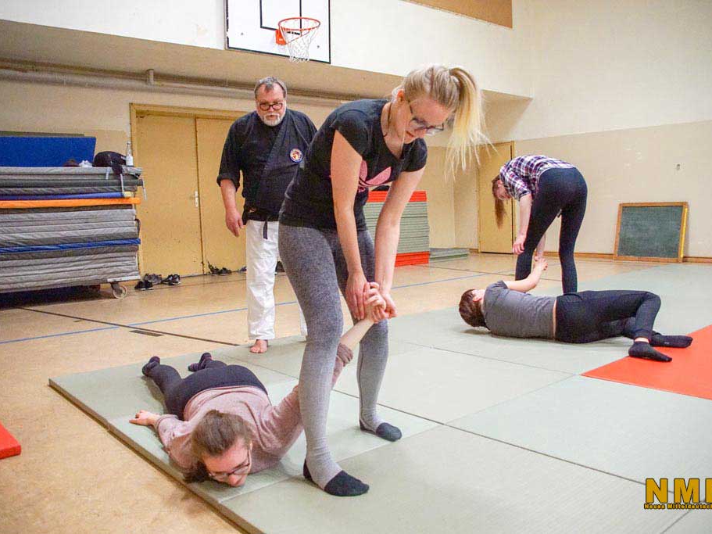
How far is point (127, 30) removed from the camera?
17.6 ft

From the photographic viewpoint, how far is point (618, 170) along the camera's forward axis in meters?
8.41

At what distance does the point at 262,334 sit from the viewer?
349 centimetres

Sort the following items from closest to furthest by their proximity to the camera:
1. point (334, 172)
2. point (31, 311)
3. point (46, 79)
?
point (334, 172), point (31, 311), point (46, 79)

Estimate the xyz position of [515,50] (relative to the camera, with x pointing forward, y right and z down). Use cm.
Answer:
(897, 244, -332)

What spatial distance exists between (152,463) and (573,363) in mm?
2048

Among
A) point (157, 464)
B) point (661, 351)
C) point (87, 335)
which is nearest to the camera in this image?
point (157, 464)

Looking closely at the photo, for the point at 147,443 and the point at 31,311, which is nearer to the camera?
the point at 147,443

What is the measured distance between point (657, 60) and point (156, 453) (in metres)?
8.19

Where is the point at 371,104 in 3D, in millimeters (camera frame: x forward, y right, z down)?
(1729, 46, -480)

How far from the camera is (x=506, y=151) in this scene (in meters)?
9.81

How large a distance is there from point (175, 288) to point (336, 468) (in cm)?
540

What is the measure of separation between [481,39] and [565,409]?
24.2 feet

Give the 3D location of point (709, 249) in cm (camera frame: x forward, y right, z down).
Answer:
(756, 457, -22)

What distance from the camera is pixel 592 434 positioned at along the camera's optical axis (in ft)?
6.70

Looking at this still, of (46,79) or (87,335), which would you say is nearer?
(87,335)

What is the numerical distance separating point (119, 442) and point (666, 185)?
787cm

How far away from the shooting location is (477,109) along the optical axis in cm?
163

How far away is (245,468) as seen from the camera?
1720 mm

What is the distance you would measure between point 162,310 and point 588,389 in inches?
150

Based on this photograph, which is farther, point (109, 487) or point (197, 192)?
point (197, 192)

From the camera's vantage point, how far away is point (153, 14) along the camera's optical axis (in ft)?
18.0

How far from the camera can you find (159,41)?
220 inches
